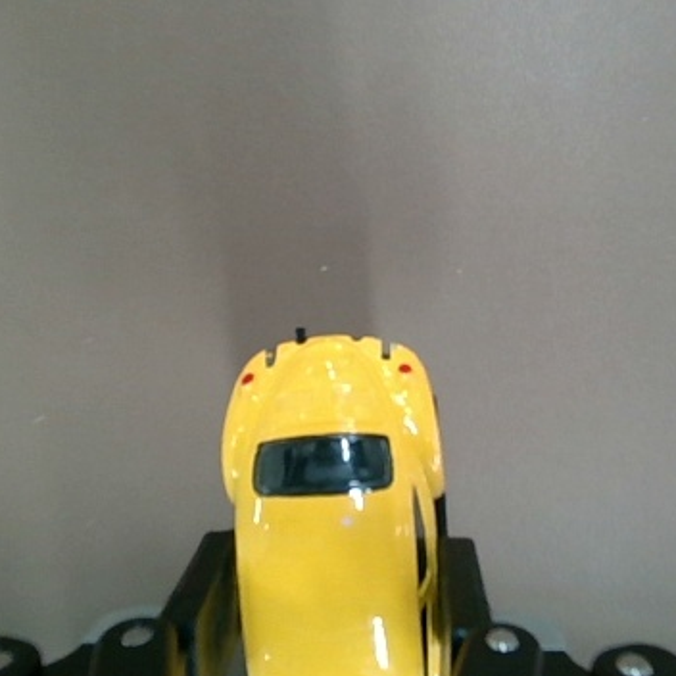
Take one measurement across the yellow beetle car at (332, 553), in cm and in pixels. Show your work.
Physical span ≈ 4.0 cm
Endpoints: (237, 563), (437, 544)
Span in the image = √((437 - 237)² + (563 - 544)²) = 201 px
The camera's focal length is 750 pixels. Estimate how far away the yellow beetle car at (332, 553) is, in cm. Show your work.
Depth = focal length · physical span / span in the image = 750 · 4.0 / 201 = 14.9 cm
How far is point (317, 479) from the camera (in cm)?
14.4
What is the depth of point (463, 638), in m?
0.119
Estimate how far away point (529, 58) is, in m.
0.241
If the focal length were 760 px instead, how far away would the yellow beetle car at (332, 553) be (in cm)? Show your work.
Depth = focal length · physical span / span in the image = 760 · 4.0 / 201 = 15.1 cm
